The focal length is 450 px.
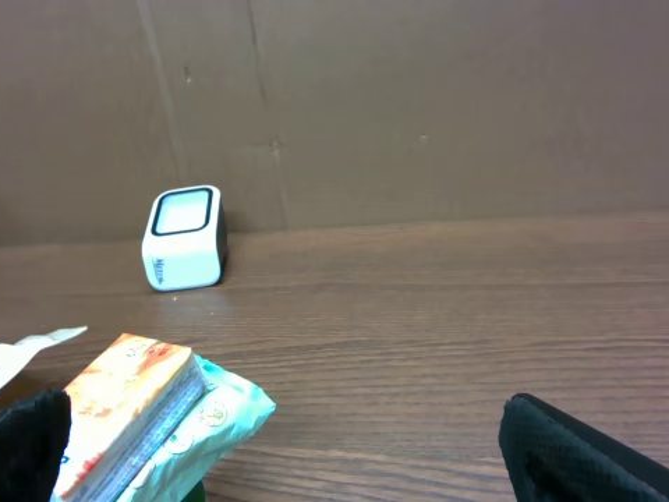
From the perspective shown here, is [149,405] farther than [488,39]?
No

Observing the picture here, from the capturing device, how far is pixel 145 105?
594mm

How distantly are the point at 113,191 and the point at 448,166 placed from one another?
48.7 centimetres

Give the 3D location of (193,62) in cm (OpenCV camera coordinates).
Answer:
(-18.2, -24.2, 56.1)

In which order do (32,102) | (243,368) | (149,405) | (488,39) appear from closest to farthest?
(149,405)
(243,368)
(488,39)
(32,102)

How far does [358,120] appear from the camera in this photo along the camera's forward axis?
0.570 meters

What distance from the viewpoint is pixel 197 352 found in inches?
16.27

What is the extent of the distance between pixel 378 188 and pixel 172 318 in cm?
31.0

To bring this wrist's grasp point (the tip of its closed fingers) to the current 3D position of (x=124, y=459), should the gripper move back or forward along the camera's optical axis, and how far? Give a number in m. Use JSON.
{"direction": "forward", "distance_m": 0.071}

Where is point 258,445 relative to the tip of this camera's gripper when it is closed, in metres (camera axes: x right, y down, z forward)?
(-0.043, 0.102, 0.218)

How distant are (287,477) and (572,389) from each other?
0.680ft

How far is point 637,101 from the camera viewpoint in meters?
0.525

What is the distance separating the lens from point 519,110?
54.3 centimetres

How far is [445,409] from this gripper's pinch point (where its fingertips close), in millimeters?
261

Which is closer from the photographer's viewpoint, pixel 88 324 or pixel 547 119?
pixel 88 324

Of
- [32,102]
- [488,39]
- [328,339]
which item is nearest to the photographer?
[328,339]

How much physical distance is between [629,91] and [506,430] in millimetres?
551

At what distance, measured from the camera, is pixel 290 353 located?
15.72 inches

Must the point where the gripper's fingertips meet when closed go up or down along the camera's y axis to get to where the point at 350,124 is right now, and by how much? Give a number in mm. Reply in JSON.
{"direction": "up", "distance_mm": 193}

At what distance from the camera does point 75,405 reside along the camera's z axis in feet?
0.586

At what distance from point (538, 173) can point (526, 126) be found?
0.061 metres

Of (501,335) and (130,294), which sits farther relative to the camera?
(130,294)

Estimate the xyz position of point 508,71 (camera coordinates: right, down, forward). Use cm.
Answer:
(19.2, -20.1, 52.6)

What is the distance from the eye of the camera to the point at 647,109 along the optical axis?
52.8 cm

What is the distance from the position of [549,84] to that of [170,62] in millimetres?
456

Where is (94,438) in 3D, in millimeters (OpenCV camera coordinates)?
(-91, 71, 162)

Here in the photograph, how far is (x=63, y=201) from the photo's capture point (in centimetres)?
68.4
